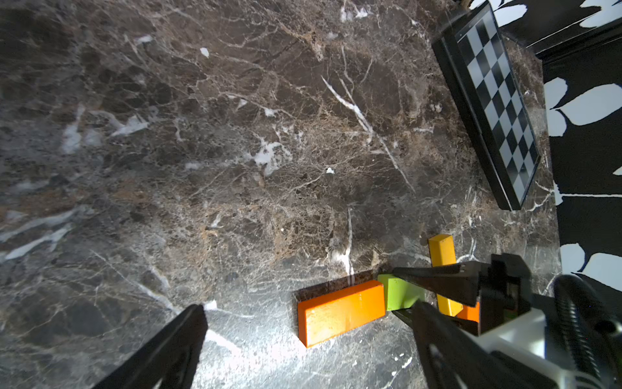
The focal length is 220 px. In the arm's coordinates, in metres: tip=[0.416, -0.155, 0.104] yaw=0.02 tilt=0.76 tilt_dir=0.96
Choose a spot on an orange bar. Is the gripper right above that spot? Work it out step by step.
Orange bar: at (340, 311)
Spot straight below the gripper: (252, 270)
Offset right in the picture ≈ 0.074 m
Offset up in the picture ≈ -0.037 m
Picture right, in the arm's axes = (cos(yaw), sin(yaw)) = (cos(0.02), sin(0.02)) = (1.000, 0.020)
Picture up, in the arm's axes = (-sin(yaw), cos(yaw)) = (-0.020, 1.000)
Move = offset right × picture right + offset up × picture up = 0.074 × (1.000, 0.020) + (-0.037) × (-0.020, 1.000) = (0.075, -0.036) m
Target = tip + move = (0.416, -0.155) + (0.075, -0.036) = (0.491, -0.191) m
Distance to move = √(0.075² + (-0.036)²) = 0.083 m
Lined up (within 0.02 m)? 0.083 ≥ 0.02, so no
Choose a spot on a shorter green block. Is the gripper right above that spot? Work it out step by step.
Shorter green block: at (402, 292)
Spot straight below the gripper: (252, 270)
Offset right in the picture ≈ 0.154 m
Offset up in the picture ≈ -0.035 m
Picture right, in the arm's axes = (cos(yaw), sin(yaw)) = (cos(0.02), sin(0.02)) = (1.000, 0.020)
Picture up, in the arm's axes = (-sin(yaw), cos(yaw)) = (-0.020, 1.000)
Move = offset right × picture right + offset up × picture up = 0.154 × (1.000, 0.020) + (-0.035) × (-0.020, 1.000) = (0.155, -0.032) m
Target = tip + move = (0.416, -0.155) + (0.155, -0.032) = (0.571, -0.187) m
Distance to move = √(0.155² + (-0.032)²) = 0.158 m
Lined up (within 0.02 m)? 0.158 ≥ 0.02, so no
